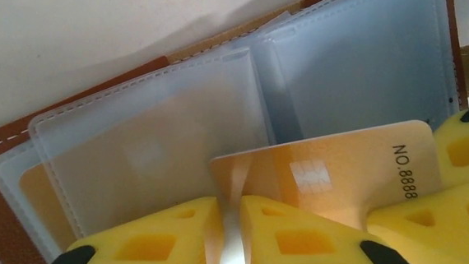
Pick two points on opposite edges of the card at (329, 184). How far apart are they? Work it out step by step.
Real size ≈ 5.2 cm
Endpoints: (230, 203), (438, 165)
Size in the image = sqrt((438 - 230)^2 + (203 - 165)^2) = 211 px
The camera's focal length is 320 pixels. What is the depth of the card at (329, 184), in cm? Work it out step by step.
Distance from the camera = focal length * real size / size in the image = 320 * 5.2 / 211 = 7.9 cm
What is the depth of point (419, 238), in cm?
6.8
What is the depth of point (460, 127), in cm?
8.5
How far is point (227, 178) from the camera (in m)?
0.089
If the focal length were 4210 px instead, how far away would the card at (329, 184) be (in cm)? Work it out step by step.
Distance from the camera = focal length * real size / size in the image = 4210 * 5.2 / 211 = 103.8 cm
